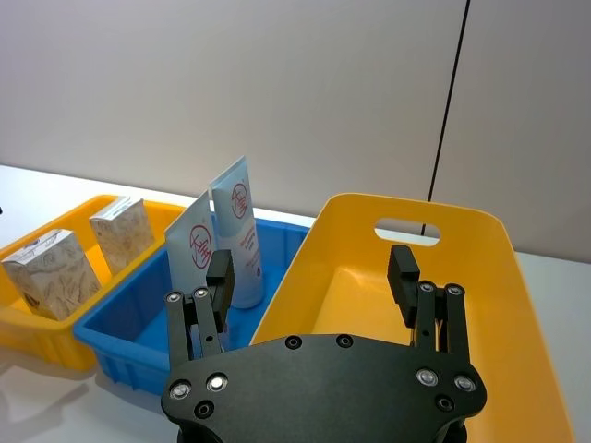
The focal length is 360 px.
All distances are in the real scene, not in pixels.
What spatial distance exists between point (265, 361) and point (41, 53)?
737 millimetres

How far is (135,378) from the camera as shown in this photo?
337 millimetres

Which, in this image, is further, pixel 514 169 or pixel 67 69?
pixel 67 69

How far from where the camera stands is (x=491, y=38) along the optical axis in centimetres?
40.2

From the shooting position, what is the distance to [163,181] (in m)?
0.694

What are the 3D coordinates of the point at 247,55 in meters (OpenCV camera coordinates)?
(-0.069, -0.231, 0.508)

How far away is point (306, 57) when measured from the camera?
1.582 feet

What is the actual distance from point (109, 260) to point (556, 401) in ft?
1.518

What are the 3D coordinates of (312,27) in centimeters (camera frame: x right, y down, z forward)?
(2.0, -24.6, 45.9)

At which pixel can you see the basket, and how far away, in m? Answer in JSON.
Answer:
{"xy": [499, 232], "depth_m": 0.352}

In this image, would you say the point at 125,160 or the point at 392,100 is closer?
the point at 392,100

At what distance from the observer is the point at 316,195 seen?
1.983ft

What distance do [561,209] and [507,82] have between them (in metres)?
0.192

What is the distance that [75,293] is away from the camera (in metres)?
0.383

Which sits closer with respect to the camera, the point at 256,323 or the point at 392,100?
the point at 256,323

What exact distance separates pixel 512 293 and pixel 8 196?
0.828 metres

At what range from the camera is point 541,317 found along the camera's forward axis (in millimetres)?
429

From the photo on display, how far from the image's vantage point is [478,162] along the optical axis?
48.1 centimetres
